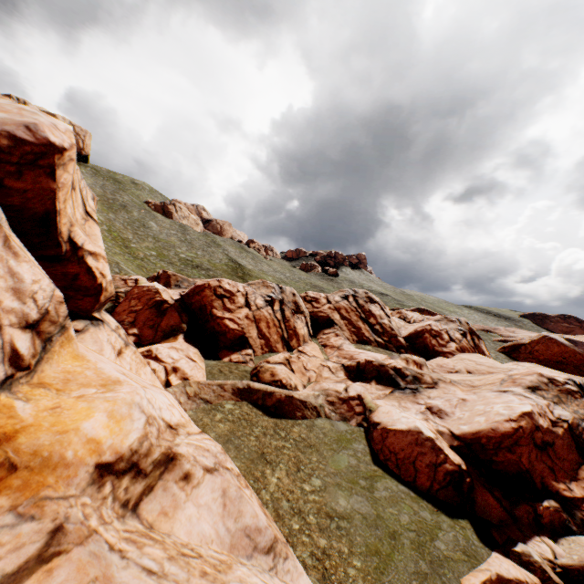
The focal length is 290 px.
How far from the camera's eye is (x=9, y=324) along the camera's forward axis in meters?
8.04

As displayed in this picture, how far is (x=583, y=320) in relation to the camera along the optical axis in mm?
78438

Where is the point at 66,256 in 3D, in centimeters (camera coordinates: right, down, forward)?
(-958, -149, 1238)

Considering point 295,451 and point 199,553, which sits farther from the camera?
point 295,451

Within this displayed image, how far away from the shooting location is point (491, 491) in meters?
15.9

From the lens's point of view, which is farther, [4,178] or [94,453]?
[4,178]

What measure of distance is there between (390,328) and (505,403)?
75.6 feet

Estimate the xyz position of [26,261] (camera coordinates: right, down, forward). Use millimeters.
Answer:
(-8270, -950, 9078)

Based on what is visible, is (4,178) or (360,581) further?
(360,581)

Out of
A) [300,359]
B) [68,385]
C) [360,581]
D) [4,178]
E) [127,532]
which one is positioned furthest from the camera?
[300,359]

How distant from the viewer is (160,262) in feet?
168

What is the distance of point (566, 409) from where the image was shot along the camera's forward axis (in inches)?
773

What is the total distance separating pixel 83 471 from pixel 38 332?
4560mm

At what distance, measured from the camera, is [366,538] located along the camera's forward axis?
12.8 m

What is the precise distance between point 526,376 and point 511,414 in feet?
24.8

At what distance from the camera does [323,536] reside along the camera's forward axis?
12500 millimetres

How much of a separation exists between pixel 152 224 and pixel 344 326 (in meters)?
52.8

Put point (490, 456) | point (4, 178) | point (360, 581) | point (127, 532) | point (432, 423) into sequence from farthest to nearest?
1. point (432, 423)
2. point (490, 456)
3. point (360, 581)
4. point (4, 178)
5. point (127, 532)

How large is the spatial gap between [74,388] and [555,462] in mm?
23862

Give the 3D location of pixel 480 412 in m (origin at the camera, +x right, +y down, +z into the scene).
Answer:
(12.54, 8.05, 19.44)

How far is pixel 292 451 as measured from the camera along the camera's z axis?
1706 centimetres

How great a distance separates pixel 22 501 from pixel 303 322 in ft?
97.7

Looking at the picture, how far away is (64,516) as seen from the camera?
236 inches
